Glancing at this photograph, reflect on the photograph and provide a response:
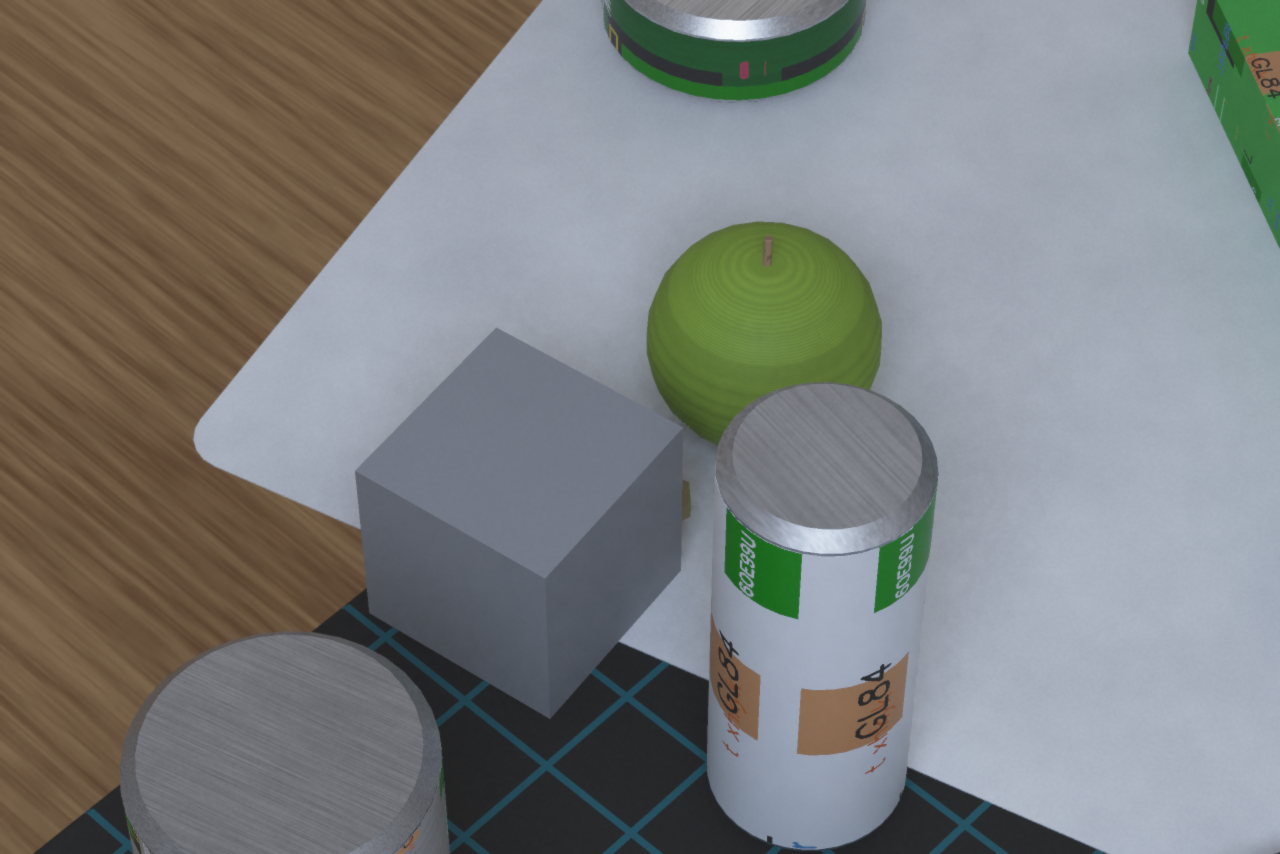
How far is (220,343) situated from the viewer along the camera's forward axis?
2018 mm

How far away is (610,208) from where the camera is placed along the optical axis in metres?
1.03

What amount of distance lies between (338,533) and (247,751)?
3.806 ft

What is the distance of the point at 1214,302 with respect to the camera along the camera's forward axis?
100.4 cm

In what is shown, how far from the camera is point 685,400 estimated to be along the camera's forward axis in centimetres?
93.7

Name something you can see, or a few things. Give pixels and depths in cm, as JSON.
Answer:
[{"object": "block", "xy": [522, 520], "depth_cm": 87.1}]

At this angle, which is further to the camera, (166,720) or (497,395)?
(497,395)

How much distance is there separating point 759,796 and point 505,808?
72 mm

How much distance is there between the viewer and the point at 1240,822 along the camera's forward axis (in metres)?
0.88

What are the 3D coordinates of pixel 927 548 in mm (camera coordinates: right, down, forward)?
(69, 29, 803)

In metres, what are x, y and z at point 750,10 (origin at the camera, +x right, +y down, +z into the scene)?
(0.034, -0.129, 1.036)

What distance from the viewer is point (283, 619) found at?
1883mm

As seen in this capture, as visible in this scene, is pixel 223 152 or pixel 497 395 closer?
pixel 497 395

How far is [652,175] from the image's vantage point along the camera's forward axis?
3.408 ft

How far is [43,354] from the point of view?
2.01 m

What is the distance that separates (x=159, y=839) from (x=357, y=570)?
3.788 feet

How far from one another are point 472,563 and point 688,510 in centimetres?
9.3

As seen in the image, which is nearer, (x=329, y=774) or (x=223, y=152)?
(x=329, y=774)
